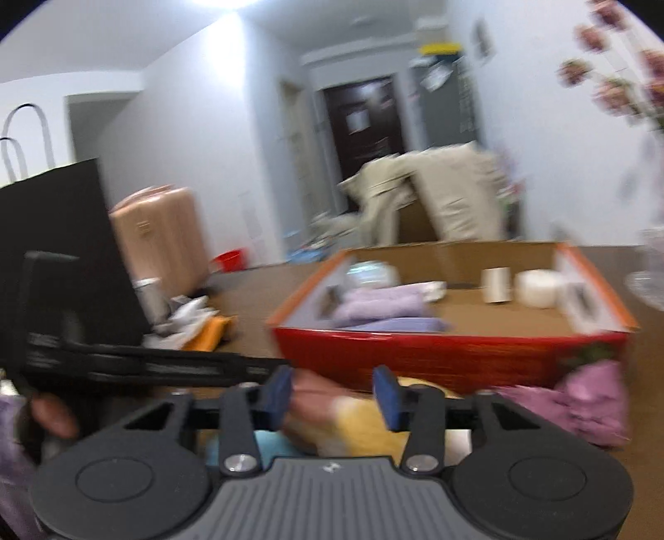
> Which lies at a shorter distance from the camera: the spot at pixel (461, 205) or the spot at pixel (452, 59)?
It's the spot at pixel (461, 205).
> What is the direct line distance between the spot at pixel (452, 59) and the spot at pixel (235, 243)? (in millimeters) No need to be exact.
The distance is about 2812 millimetres.
> Farther one, the spot at pixel (126, 266) or the spot at pixel (235, 243)?
Looks like the spot at pixel (235, 243).
> Looking at this photo, what's the depth of the spot at pixel (246, 349)? (in millimeters) No need to be exact.
Roughly 393 millimetres from the viewpoint.
> Work out how far the spot at pixel (491, 253) is from the camera's viewpoint. (in millimeters) No need to be exact.
384 millimetres or so.
> Could you estimate how far the spot at pixel (199, 84) is from the camera? (in millimeters) No need to be exact.
About 2229 millimetres from the camera.
